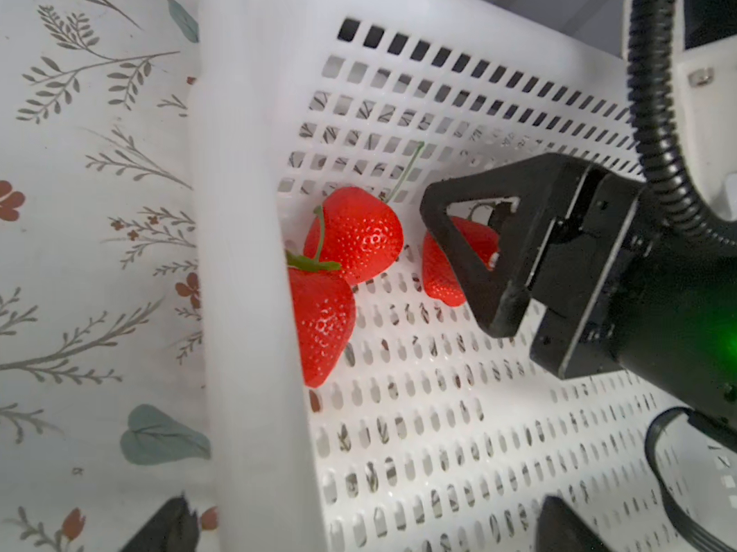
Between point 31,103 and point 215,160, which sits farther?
point 31,103

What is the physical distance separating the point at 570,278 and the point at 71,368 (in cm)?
17.0

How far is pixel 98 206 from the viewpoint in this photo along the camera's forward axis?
0.181 meters

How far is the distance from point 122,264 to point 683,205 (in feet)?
0.611

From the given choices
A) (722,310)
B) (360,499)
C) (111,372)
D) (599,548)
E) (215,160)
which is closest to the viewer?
(599,548)

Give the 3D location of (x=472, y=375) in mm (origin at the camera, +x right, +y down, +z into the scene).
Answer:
(53, 47, 241)

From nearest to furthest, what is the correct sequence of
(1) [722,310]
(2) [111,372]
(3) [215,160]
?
(3) [215,160], (1) [722,310], (2) [111,372]

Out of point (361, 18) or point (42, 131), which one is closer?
point (361, 18)

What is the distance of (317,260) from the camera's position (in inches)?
7.05

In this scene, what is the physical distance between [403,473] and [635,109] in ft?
0.508

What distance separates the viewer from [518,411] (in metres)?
0.248

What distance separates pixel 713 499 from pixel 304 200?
293 mm

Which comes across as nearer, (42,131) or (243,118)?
(243,118)

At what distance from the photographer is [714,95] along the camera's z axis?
0.150m

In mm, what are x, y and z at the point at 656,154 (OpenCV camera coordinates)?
(73, -29, 119)

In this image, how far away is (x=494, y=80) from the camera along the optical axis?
191mm

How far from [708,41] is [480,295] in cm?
10.8

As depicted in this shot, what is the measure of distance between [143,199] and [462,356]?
165 millimetres

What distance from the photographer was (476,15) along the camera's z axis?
167mm

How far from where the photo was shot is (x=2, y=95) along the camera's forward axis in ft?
0.583

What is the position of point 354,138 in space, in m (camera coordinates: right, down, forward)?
(-0.006, -0.053, 0.190)

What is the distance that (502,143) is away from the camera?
0.222 m

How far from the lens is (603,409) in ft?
0.926
